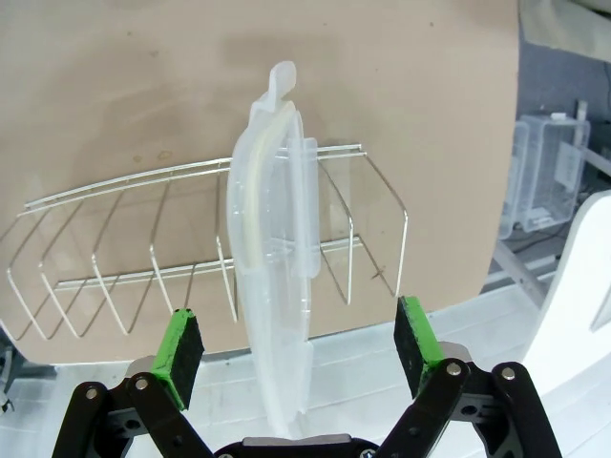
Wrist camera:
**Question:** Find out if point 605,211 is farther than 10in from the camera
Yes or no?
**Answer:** Yes.

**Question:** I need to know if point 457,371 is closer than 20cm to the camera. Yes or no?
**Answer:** Yes.

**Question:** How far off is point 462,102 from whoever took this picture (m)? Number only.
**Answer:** 0.261

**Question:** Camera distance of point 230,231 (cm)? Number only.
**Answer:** 11.6

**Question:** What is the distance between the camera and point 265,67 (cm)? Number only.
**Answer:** 22.5

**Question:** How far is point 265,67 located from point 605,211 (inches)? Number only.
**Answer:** 19.8

